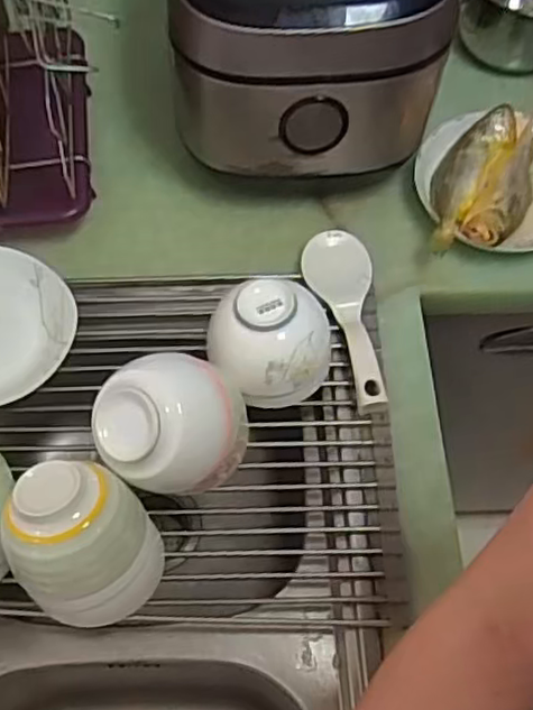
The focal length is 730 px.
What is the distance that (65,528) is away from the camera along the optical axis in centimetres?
50.5

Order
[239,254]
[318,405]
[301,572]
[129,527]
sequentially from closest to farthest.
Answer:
[129,527]
[301,572]
[318,405]
[239,254]

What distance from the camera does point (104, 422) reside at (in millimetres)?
539

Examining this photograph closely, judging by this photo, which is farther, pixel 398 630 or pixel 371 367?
pixel 371 367

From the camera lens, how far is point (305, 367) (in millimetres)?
644

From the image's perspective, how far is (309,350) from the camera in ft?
2.104

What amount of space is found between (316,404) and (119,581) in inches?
9.96

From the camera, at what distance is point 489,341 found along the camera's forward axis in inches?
35.13

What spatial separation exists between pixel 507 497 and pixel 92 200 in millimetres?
1015

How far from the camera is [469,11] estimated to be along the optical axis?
0.897 meters

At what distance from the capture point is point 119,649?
58.7 cm

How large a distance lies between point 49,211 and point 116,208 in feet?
0.258

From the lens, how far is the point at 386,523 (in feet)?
2.047

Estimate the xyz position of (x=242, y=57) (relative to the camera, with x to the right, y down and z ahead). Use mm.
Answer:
(-21, -236, 647)

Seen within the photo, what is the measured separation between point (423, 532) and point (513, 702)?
275 mm

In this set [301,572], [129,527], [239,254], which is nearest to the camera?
[129,527]

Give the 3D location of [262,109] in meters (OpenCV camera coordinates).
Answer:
(-0.006, -0.218, 0.719)

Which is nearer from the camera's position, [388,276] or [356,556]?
[356,556]

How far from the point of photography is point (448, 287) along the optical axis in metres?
0.772

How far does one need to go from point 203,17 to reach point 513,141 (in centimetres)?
36.7

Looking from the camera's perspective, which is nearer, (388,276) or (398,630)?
(398,630)

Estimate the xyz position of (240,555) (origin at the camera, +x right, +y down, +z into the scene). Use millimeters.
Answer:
(-22, 172, 602)

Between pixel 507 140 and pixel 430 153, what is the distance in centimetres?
7.9
